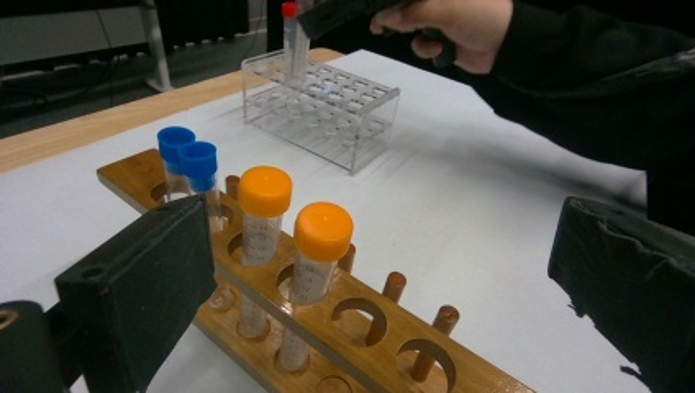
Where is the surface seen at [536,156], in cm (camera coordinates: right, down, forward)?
(24.0, -5.2, 45.0)

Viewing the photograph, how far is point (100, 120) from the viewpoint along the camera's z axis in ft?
1.40

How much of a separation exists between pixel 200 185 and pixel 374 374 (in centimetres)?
11.0

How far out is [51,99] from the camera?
160.1 cm

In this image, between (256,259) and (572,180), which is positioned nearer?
(256,259)

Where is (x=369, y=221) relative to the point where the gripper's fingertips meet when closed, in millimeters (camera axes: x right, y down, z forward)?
(10, 15, 205)

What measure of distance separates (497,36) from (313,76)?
186mm

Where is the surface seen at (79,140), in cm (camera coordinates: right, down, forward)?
(-29.7, -6.3, 39.1)

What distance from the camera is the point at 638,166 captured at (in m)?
0.35

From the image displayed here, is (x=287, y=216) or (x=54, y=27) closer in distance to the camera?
(x=287, y=216)

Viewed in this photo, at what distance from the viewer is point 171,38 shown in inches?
85.38

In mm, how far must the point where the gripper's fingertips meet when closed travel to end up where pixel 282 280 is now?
69

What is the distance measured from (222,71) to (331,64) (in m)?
1.73

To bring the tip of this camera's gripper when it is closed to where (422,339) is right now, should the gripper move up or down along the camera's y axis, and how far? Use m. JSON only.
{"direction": "down", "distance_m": 0.049}

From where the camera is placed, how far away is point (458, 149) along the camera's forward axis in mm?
438

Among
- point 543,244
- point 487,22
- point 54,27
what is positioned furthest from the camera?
point 54,27

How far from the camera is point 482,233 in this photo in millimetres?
324

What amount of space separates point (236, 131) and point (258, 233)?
0.942 feet

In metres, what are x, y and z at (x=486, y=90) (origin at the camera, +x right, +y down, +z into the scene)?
(0.149, -0.114, 0.381)

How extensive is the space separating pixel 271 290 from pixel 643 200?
1.469ft

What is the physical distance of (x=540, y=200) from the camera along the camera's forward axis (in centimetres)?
37.6

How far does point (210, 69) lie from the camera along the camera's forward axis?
6.877ft

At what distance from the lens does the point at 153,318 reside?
6.5cm

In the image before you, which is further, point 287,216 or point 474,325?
point 287,216

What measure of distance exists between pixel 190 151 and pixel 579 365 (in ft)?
0.89

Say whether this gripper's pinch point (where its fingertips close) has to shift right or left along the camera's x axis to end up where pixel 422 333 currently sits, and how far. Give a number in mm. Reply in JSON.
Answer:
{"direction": "right", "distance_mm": 20}

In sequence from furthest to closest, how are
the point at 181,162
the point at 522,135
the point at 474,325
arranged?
the point at 522,135, the point at 474,325, the point at 181,162
